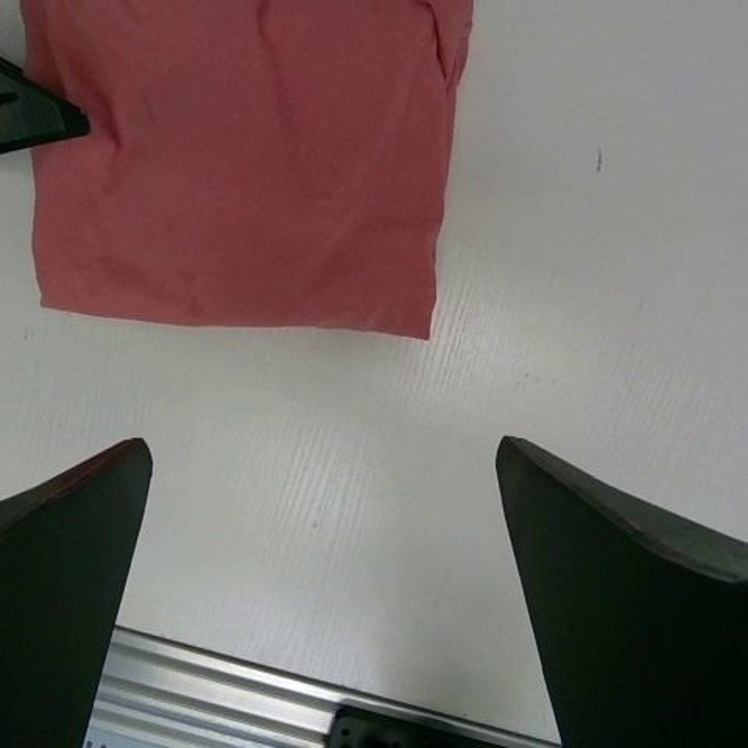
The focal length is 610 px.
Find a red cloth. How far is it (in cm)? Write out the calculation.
Position in the image: (253, 183)
Opposite edges: (35, 169), (446, 169)
Apparent size = 446 - 35 = 411 px
Real size ≈ 25.3 cm
Depth = focal length * real size / apparent size = 610 * 25.3 / 411 = 37.5 cm
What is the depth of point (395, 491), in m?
0.437
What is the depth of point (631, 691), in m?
0.086
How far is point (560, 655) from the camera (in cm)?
11.2
